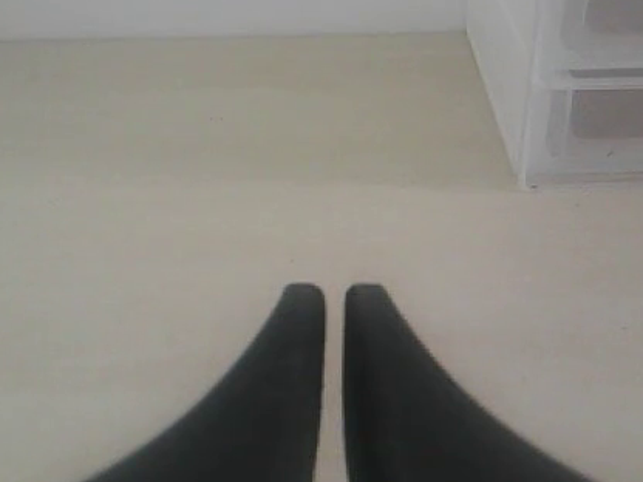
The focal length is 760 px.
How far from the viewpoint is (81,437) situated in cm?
34.1

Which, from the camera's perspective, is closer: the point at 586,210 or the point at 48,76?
the point at 586,210

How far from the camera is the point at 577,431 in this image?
330 mm

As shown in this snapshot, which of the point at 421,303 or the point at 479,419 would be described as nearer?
the point at 479,419

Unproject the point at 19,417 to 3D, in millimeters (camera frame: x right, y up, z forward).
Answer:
(-133, -77, 352)

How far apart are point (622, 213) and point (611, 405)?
145mm

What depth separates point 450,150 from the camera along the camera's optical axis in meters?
0.508

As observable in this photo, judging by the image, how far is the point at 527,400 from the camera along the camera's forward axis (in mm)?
344

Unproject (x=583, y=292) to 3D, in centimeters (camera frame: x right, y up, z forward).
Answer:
(13.5, -2.6, 39.5)

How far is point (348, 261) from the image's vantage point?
0.422m

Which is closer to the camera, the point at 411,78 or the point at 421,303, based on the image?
the point at 421,303

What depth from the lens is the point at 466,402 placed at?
0.271 ft

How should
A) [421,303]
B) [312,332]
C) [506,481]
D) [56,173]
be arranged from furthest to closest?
[56,173] > [421,303] > [312,332] > [506,481]

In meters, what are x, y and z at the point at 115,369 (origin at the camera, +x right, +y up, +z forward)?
(-0.097, -0.060, 0.371)

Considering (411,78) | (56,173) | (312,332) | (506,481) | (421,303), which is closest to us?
(506,481)

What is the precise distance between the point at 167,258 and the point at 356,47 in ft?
0.986

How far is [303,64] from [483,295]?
0.303 metres

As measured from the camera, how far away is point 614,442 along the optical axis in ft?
1.068

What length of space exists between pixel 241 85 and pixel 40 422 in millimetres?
325

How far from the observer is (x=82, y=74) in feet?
2.049

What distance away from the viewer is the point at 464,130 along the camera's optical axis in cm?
52.6

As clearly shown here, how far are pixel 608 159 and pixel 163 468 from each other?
44.2 cm

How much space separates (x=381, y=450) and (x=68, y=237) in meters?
0.410
